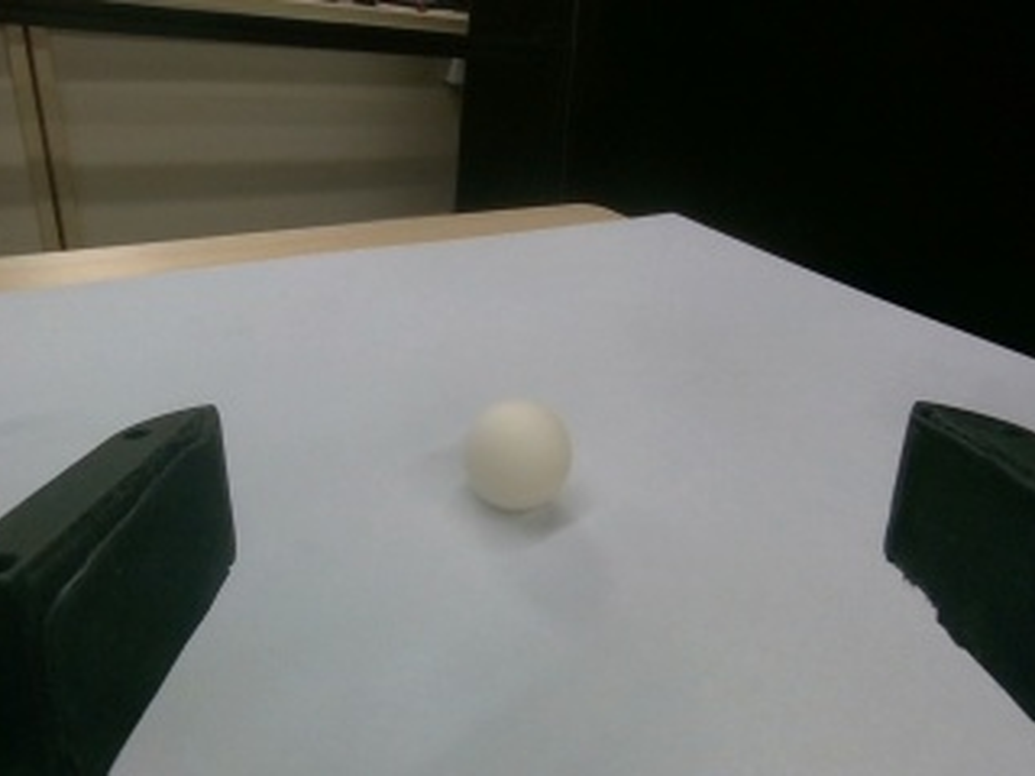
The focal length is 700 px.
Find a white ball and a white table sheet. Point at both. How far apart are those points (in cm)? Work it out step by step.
White ball: pixel (519, 451), depth ≈ 24.3 cm
White table sheet: pixel (677, 628), depth ≈ 22.6 cm
Gap in the image plane ≈ 7.5 cm
Depth gap = 24.3 - 22.6 = 1.7 cm
Total distance = √(gap in the image plane² + depth gap²) = √(7.5² + 1.7²) = 7.7 cm
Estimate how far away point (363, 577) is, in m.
0.225
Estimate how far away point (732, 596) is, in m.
0.242
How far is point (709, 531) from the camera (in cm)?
26.9
